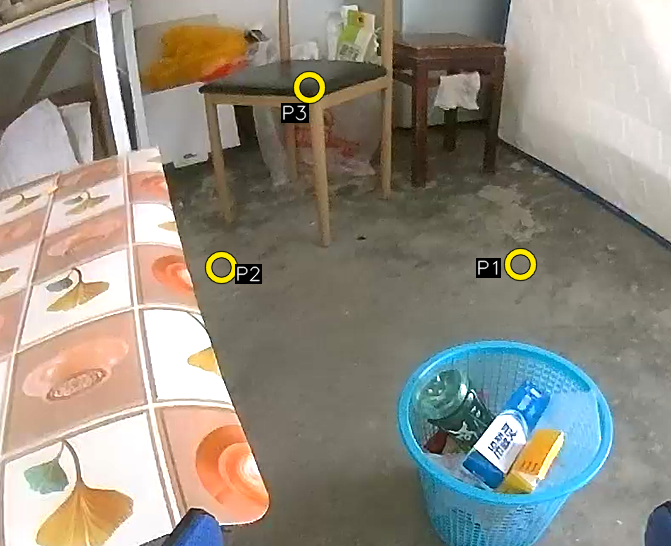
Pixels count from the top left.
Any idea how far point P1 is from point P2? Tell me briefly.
~738 mm
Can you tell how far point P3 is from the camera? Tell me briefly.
It's 1207 mm away.
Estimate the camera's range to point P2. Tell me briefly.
It's roughly 1314 mm from the lens.
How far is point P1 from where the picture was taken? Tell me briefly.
The depth is 1222 mm.
